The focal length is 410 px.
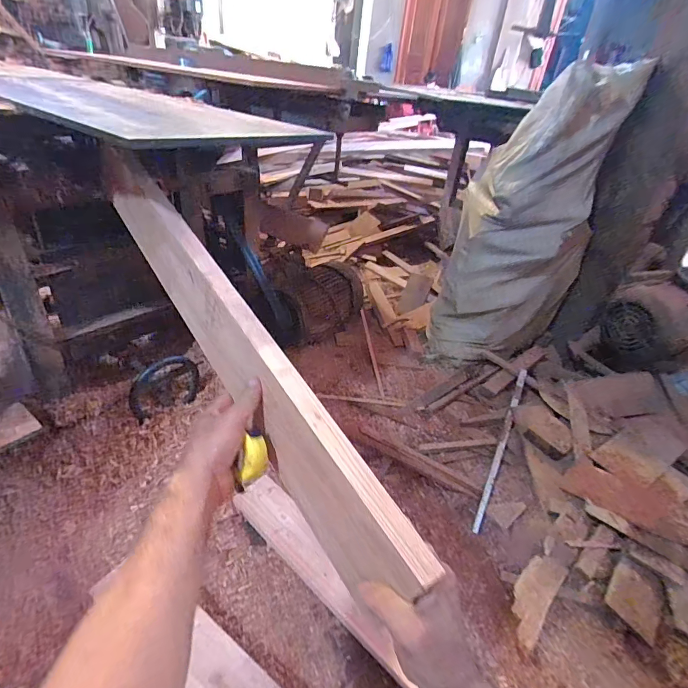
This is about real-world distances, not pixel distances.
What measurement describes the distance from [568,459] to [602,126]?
0.817m

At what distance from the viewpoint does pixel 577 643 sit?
792 millimetres

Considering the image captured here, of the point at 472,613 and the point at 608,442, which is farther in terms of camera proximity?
the point at 608,442

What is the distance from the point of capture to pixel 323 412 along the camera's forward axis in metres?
0.417

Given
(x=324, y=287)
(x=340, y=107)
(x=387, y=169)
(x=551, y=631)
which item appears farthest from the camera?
(x=387, y=169)

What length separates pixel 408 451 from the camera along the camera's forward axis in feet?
3.627

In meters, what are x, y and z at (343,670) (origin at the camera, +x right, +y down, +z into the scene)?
(0.000, 0.582, 0.727)

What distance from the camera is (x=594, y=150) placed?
3.319ft

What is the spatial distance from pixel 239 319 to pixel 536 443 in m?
0.888

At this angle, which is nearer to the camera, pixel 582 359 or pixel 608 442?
pixel 608 442

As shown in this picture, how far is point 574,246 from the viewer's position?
115.4cm

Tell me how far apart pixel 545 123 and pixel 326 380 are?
90.5 centimetres

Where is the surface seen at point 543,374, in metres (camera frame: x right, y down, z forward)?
(0.665, 0.101, 1.358)

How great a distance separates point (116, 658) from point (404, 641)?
0.202 metres

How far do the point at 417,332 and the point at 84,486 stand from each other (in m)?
1.059

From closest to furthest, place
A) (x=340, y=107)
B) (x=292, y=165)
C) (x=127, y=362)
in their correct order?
(x=340, y=107)
(x=127, y=362)
(x=292, y=165)

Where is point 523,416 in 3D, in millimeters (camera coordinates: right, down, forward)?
(490, 196, 1112)

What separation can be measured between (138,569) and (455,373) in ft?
3.682

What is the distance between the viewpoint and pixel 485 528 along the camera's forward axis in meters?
0.967

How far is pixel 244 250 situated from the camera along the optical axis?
1.204m

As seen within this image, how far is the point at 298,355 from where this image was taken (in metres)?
1.315

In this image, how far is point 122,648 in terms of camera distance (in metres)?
0.267

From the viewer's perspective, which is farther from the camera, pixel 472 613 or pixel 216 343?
pixel 472 613
